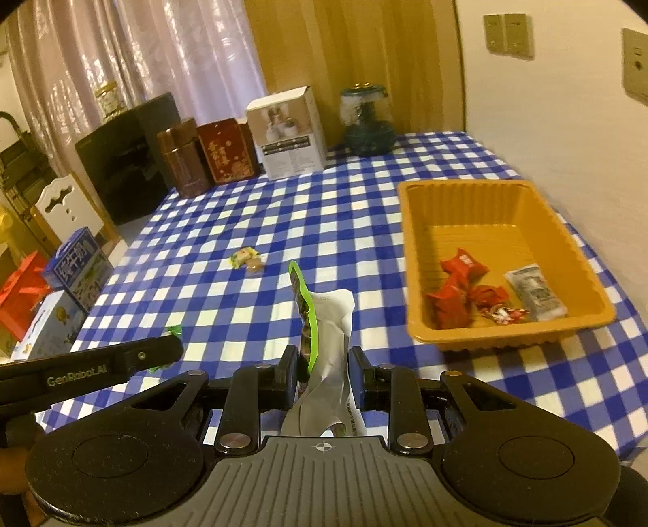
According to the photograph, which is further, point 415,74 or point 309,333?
point 415,74

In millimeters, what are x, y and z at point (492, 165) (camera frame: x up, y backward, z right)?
(246, -539, 365)

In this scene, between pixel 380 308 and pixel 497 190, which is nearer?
pixel 380 308

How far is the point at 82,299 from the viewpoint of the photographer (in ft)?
2.557

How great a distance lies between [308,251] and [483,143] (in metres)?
0.548

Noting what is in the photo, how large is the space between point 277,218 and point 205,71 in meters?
1.306

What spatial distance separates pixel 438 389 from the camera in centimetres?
8.3

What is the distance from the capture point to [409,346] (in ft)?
0.980

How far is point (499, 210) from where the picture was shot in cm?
39.1

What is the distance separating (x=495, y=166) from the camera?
1.745 ft

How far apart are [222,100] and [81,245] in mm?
1062

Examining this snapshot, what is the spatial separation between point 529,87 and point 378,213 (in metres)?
0.387

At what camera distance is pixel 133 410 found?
6.0 centimetres

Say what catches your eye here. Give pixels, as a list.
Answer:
- clear grey sachet (535, 290)

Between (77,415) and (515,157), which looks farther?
(515,157)

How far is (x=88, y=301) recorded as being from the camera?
0.802 metres

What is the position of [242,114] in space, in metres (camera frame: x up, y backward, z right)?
(0.895, -1.421, -0.427)

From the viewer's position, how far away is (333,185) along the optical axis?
586 millimetres
